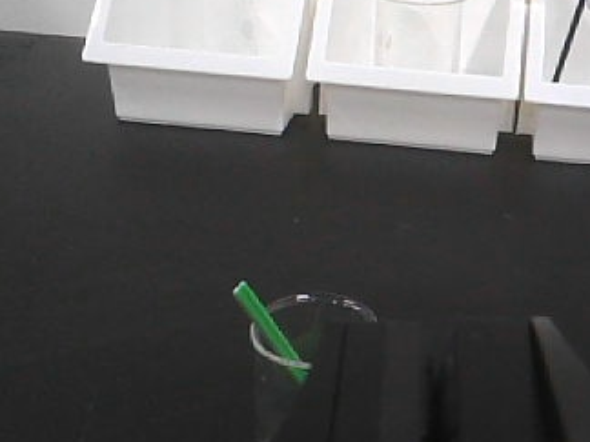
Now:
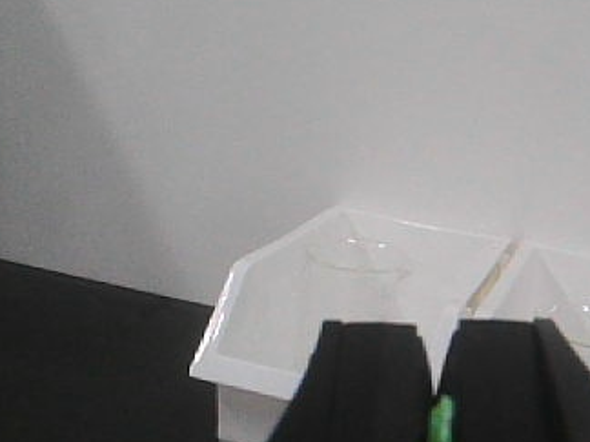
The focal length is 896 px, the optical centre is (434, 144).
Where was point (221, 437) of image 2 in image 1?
[119, 115]
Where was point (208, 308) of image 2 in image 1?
[83, 39]
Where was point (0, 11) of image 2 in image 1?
out of view
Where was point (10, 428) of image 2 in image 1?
out of view
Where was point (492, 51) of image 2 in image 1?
out of view
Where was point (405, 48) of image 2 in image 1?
out of view
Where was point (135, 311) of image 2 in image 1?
[15, 45]
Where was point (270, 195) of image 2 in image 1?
out of view
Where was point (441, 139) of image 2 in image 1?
out of view
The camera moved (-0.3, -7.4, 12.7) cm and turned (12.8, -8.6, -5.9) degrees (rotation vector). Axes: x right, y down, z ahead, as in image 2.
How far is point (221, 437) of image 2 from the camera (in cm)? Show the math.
Match in image 1: (119, 115)
Lens distortion: small
Corrected for the turn = (119, 115) rotated by (-12.8, 8.6, 5.9) degrees = (255, 289)
Shift in y = 289 − 437 = -148 px
Pixels from centre = 289 − 144 = 145 px
Depth = (focal length × move down − pixels from centre × move ahead) / shift = (896 × (-7.4) − 145 × 12.7) / (-148) = (-6630.4 − 1841.5) / (-148) = -8471.9 / (-148) = 57.2 cm
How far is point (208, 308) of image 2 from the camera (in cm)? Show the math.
Match in image 1: (83, 39)
Lens distortion: small
Corrected for the turn = (83, 39) rotated by (-12.8, 8.6, 5.9) degrees = (234, 213)
Shift in y = 213 − 308 = -95 px
Pixels from centre = 213 − 144 = 69 px
Depth = (focal length × move down − pixels from centre × move ahead) / shift = (896 × (-7.4) − 69 × 12.7) / (-95) = (-6630.4 − 876.3) / (-95) = -7506.7 / (-95) = 79.0 cm
